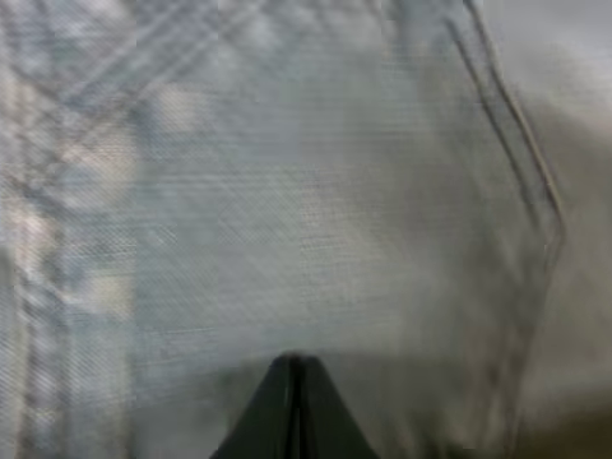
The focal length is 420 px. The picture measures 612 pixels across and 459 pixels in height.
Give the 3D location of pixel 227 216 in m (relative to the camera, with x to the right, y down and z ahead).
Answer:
(-0.019, -0.003, 0.099)

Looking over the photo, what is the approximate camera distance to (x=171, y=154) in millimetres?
96

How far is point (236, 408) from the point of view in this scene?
10.0 cm

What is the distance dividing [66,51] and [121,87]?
1.4cm

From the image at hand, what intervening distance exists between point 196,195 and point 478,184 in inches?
2.84

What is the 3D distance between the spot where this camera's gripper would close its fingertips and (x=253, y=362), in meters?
0.01

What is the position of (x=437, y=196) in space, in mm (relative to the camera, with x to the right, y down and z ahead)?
(34, -8, 107)

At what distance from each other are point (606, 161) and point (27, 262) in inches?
5.94

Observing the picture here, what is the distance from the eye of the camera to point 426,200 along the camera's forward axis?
10.7 cm

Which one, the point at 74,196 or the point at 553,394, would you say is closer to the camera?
the point at 74,196

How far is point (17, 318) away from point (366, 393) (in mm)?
84

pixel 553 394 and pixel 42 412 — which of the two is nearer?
pixel 42 412

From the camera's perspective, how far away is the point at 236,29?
98mm

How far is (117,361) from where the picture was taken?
95 millimetres

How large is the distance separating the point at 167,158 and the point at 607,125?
0.390ft

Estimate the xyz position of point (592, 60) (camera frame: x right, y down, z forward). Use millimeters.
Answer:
(79, -47, 114)

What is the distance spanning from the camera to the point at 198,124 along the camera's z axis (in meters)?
0.10

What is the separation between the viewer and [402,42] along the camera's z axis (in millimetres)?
105

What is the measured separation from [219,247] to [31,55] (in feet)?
0.20

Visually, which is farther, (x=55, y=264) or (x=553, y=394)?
(x=553, y=394)

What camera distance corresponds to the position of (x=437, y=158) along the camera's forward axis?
0.11m

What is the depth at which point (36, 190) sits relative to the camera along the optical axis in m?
0.09

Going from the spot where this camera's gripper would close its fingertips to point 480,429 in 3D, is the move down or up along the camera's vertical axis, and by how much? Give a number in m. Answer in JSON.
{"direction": "down", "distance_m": 0.019}

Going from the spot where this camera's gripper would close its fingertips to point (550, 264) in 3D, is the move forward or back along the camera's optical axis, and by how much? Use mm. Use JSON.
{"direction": "forward", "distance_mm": 18}

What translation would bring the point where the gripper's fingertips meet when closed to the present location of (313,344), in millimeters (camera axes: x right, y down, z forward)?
(4, -5, 7)
